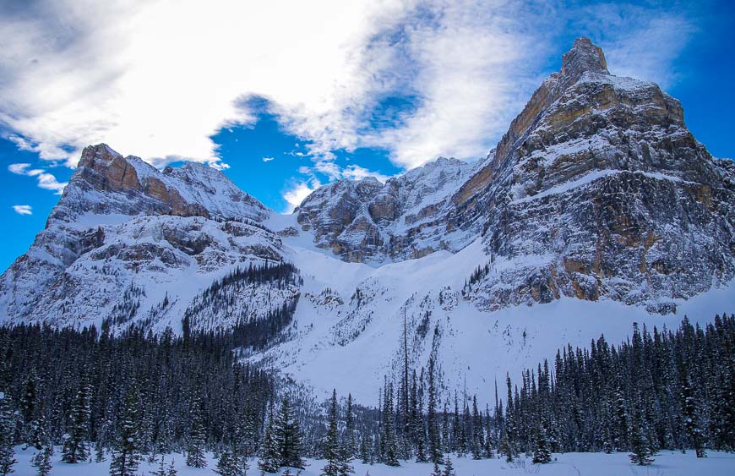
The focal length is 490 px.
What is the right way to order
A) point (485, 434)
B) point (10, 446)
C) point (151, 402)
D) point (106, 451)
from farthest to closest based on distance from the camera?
point (485, 434), point (151, 402), point (106, 451), point (10, 446)

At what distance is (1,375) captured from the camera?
4366cm

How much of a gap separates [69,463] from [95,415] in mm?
31333

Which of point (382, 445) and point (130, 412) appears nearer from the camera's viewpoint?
point (130, 412)

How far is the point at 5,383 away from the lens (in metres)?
44.3

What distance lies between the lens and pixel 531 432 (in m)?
56.1

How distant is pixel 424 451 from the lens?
49.2 m

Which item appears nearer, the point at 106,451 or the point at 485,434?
the point at 106,451

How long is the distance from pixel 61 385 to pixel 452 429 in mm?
54485

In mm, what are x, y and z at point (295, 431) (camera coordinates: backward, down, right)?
(-32281, 12853, -4799)

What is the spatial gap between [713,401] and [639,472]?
2915 centimetres

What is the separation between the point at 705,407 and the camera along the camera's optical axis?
5288 centimetres

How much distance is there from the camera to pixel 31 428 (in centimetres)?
4166

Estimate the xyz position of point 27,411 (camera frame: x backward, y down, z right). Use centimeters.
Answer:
(-4881, 1740, -3416)

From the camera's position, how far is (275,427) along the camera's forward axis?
3173cm

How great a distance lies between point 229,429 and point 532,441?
39.6 meters

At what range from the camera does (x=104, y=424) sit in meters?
54.9

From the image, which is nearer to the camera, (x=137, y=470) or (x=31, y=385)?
(x=137, y=470)

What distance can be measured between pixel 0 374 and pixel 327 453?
30495 millimetres

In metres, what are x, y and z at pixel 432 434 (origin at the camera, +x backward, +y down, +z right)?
(-46.28, 18.75, 6.16)

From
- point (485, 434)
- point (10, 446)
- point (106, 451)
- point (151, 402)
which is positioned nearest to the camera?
point (10, 446)

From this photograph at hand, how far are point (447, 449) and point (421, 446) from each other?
11.2 metres

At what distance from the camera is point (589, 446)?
57906 mm
